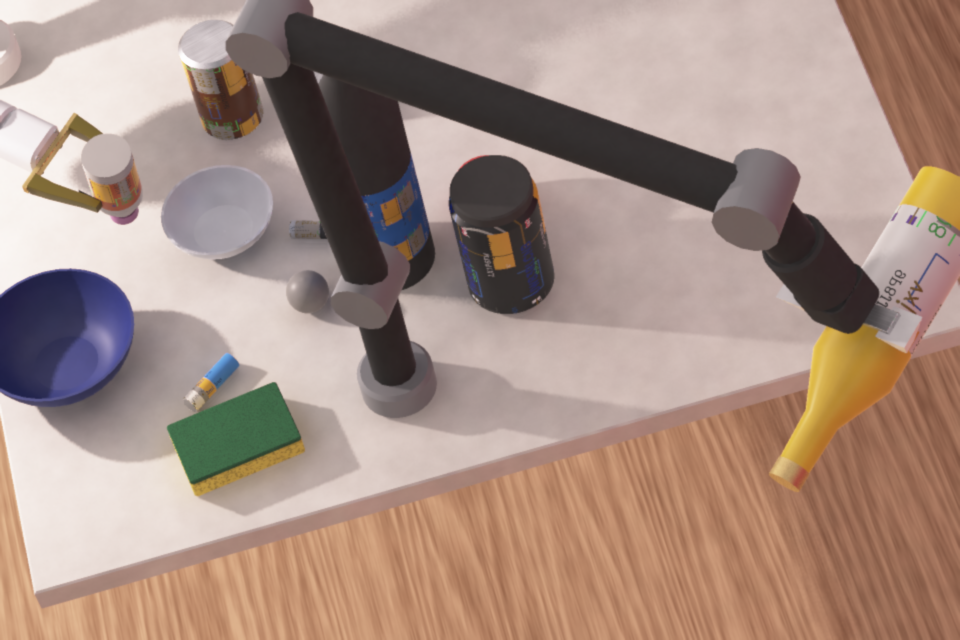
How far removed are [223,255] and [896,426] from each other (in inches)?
47.18

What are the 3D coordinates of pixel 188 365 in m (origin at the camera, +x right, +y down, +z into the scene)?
(-0.288, 0.045, 3.163)

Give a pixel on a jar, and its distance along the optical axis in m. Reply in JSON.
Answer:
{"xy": [501, 234], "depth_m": 3.036}

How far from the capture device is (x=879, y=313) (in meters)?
2.697

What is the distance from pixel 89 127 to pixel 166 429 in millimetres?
317

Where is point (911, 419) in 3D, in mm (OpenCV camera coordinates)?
(550, 127, 4085)

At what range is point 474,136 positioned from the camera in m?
3.285

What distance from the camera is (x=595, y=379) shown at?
308.4 cm

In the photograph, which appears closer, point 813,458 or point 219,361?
point 813,458

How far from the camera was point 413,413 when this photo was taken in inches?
121.43

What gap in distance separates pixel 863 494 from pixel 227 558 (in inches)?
32.04

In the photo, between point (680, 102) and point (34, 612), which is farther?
point (34, 612)

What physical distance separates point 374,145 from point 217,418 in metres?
0.311

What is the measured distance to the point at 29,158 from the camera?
3168mm

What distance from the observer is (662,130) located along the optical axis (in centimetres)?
325.5

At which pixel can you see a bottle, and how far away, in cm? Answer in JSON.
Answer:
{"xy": [860, 357], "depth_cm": 272.0}

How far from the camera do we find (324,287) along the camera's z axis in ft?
10.360

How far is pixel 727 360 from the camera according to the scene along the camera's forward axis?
121.06 inches

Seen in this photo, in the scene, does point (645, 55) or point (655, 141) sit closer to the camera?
point (655, 141)
